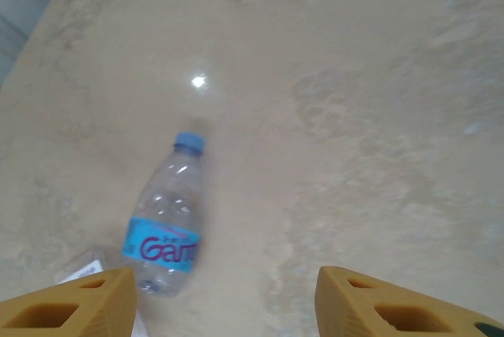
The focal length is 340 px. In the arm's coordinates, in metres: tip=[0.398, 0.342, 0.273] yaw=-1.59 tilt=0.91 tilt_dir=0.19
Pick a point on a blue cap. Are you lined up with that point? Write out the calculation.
Blue cap: at (186, 139)
Going straight down, the gripper lands at: (299, 301)
Gap right in the picture ≈ -0.099 m
Gap up in the picture ≈ 0.156 m
Picture right, in the arm's axes = (cos(yaw), sin(yaw)) = (cos(-1.59), sin(-1.59)) = (-0.019, -1.000)
Picture up, in the arm's axes = (-sin(yaw), cos(yaw)) = (1.000, -0.019)
Move = gap right · picture right + gap up · picture up = -0.099 · (-0.019, -1.000) + 0.156 · (1.000, -0.019) = (0.158, 0.096) m
Target = tip + move = (0.398, 0.342) + (0.158, 0.096) = (0.556, 0.438) m
Distance to move = √(0.158² + 0.096²) = 0.185 m
Lined up (within 0.02 m)? 0.185 ≥ 0.02, so no
